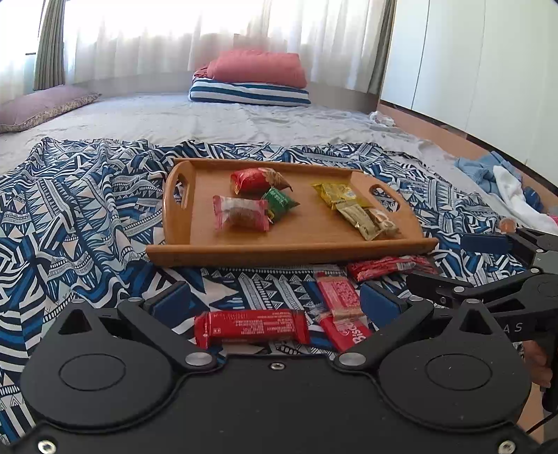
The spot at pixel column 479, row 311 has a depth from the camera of 71 mm.
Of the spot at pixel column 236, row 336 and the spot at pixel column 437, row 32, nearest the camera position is the spot at pixel column 236, row 336.
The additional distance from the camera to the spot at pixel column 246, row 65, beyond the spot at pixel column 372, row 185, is 712 mm.
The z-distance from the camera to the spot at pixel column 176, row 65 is 1296 mm.
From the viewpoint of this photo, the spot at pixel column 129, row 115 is 812 mm away.
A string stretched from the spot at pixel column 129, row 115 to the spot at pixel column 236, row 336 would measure 966 mm.
